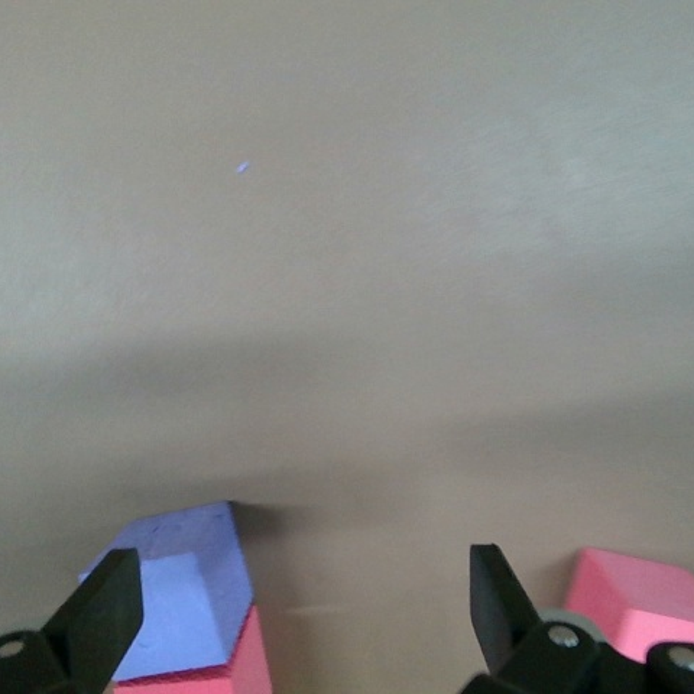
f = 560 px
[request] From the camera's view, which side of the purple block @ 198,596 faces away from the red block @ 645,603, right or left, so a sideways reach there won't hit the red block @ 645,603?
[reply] left
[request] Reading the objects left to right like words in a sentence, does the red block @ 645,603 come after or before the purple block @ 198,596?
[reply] after
